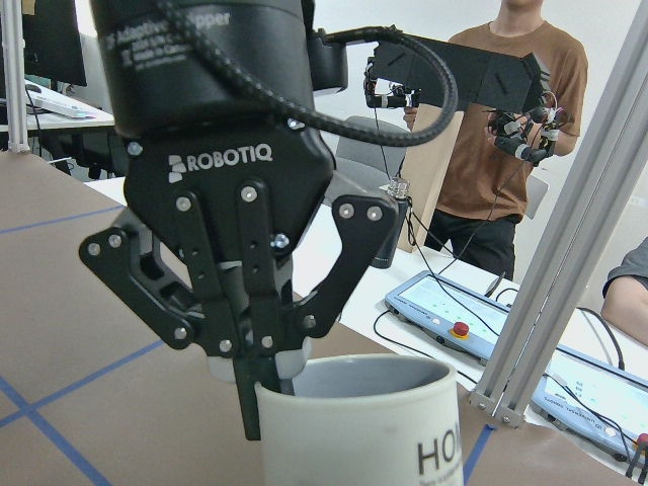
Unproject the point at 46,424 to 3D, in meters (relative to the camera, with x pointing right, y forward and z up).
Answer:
(-0.284, 0.475, -0.188)

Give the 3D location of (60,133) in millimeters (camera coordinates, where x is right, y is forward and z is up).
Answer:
(-1033, 1824, 423)

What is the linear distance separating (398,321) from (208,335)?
32.01 inches

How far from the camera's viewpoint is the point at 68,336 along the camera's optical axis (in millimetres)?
598

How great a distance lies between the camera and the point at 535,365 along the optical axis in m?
0.566

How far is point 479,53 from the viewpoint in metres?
1.081

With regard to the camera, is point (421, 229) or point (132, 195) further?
point (421, 229)

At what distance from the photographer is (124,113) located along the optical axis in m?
0.161

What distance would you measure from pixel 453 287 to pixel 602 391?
14.43 inches

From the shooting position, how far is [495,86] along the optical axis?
1082 millimetres

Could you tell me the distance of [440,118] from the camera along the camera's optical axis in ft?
0.577

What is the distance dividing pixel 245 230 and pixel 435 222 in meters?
1.524

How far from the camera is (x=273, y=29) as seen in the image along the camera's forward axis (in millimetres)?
158

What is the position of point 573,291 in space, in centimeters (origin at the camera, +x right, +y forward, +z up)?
(27.9, 52.3, -5.6)

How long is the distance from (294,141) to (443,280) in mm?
1003

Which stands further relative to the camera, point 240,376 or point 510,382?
point 510,382

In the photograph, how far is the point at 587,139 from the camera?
48.0 cm

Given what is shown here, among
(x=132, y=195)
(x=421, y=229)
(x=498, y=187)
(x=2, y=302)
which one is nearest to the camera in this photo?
(x=132, y=195)

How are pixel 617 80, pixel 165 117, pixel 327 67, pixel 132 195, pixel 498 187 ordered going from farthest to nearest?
pixel 498 187 → pixel 617 80 → pixel 327 67 → pixel 132 195 → pixel 165 117

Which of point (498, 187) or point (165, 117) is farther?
point (498, 187)

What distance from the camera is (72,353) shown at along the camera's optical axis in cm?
57.1

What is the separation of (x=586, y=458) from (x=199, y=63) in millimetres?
647

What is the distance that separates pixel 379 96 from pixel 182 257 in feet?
4.024
